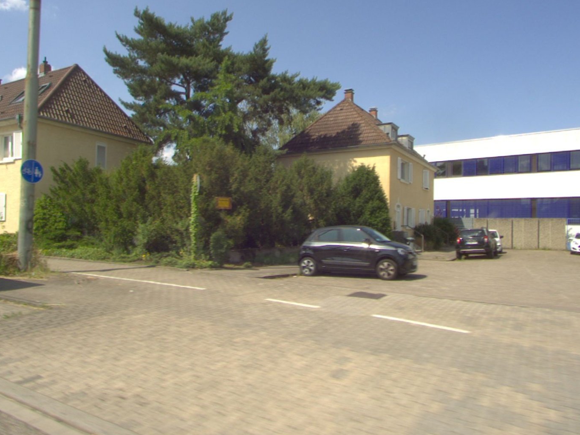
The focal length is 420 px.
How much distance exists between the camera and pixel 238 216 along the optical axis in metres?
14.6

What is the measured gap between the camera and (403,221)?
2806 centimetres

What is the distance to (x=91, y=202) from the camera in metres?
16.9

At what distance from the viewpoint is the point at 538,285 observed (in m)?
11.5

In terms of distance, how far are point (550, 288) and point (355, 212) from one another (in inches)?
493

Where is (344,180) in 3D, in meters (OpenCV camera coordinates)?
(3.12, -2.07, 24.25)

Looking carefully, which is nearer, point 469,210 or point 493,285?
point 493,285

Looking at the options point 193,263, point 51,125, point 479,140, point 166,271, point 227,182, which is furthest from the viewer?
point 479,140

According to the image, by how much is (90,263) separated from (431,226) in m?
24.2

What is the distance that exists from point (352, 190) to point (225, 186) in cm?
1019

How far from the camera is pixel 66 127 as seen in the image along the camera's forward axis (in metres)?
20.6

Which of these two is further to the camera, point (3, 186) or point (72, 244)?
point (3, 186)

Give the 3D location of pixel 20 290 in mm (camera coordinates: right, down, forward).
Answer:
(-5102, 1334, 7581)

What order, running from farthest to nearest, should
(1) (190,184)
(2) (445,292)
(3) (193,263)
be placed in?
(1) (190,184)
(3) (193,263)
(2) (445,292)

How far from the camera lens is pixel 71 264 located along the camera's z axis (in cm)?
1230

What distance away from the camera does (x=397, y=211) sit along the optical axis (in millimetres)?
26378

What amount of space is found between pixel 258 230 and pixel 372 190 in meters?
8.61

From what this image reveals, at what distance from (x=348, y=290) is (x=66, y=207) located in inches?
545

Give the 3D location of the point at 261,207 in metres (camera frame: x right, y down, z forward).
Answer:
(-1.10, -0.38, 15.68)

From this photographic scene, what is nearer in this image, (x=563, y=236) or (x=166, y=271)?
(x=166, y=271)

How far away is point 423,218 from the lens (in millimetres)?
31927

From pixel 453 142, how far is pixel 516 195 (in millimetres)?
7733

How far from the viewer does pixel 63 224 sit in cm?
1656
